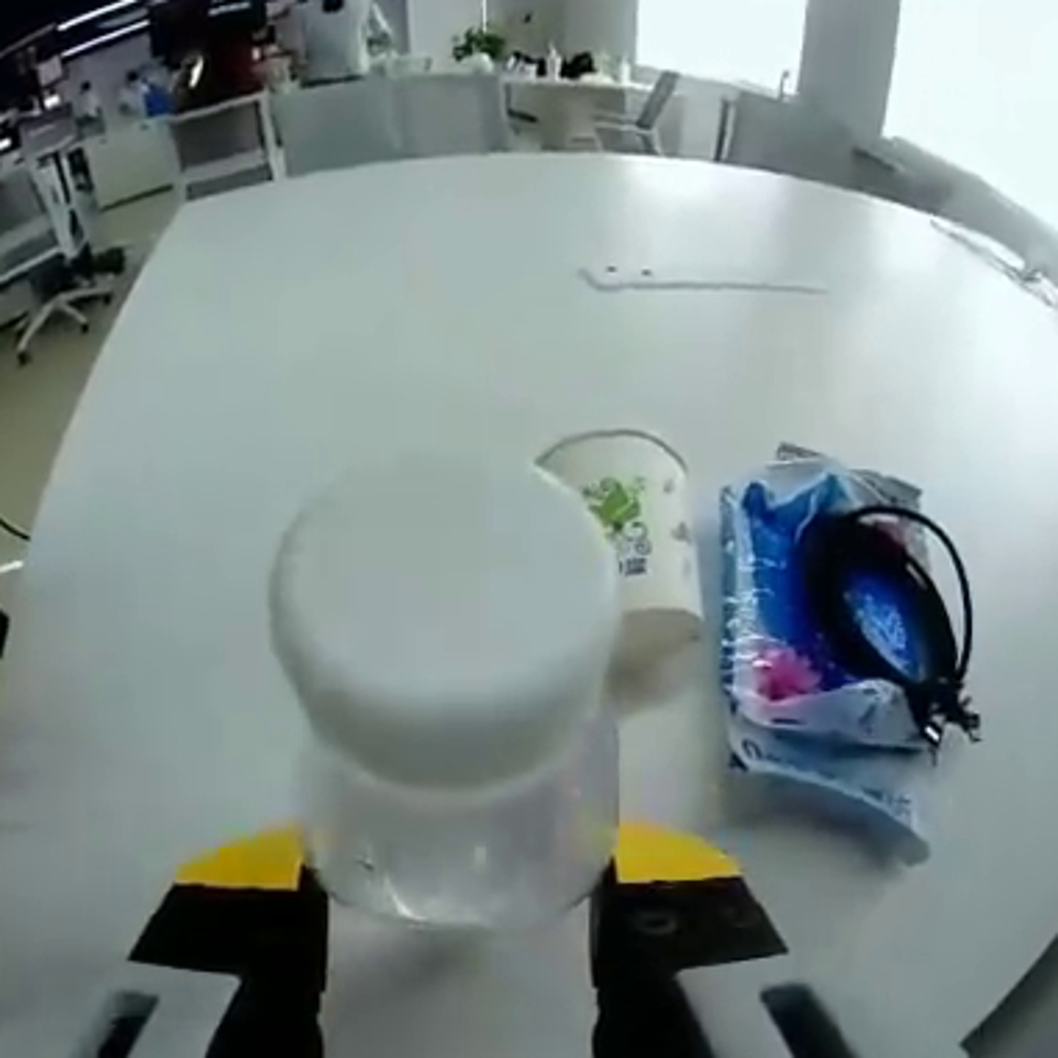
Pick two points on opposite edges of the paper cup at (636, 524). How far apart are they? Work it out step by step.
Real span ≈ 9.2 cm
Endpoints: (599, 432), (685, 646)
Span in the image = √((685 - 599)² + (646 - 432)²) = 231 px
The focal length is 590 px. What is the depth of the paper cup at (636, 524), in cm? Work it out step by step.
Distance = focal length × real span / span in the image = 590 × 9.2 / 231 = 23.5 cm
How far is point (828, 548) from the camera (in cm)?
22.9
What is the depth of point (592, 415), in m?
0.344
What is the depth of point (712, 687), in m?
0.231
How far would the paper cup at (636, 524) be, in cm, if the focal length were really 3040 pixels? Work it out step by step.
Distance = focal length × real span / span in the image = 3040 × 9.2 / 231 = 121.1 cm
